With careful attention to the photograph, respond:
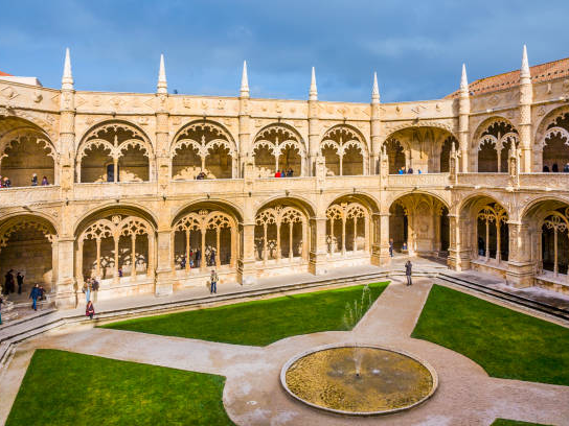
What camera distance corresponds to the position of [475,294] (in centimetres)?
2364

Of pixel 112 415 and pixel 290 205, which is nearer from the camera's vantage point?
pixel 112 415

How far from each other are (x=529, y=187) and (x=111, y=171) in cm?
2494

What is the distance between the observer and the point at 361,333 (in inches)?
717

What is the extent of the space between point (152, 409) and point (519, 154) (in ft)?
73.9

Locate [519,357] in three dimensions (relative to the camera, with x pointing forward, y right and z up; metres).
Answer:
(15.53, 8.63, -5.33)

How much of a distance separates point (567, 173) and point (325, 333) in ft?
48.0

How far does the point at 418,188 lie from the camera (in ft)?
96.6

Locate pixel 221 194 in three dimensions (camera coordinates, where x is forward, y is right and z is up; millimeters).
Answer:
(25529, -3806, 1101)

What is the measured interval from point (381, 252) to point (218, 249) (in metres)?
11.4

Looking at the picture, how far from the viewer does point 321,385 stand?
13.4 metres

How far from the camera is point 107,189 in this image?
23087 mm

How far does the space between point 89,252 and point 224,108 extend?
12.3 meters

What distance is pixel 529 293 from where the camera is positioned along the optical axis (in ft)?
74.3

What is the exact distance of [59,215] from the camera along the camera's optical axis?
22.1 m

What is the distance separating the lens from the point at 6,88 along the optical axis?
20.5 meters

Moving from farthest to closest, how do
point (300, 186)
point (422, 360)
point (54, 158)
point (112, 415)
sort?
point (300, 186), point (54, 158), point (422, 360), point (112, 415)

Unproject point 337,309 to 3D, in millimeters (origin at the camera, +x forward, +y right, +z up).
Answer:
(21450, 2673, -4897)

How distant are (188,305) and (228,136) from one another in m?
10.7

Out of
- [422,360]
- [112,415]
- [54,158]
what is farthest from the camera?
[54,158]

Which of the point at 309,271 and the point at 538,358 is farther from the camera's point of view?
the point at 309,271

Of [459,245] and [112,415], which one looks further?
[459,245]

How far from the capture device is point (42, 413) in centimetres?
1250
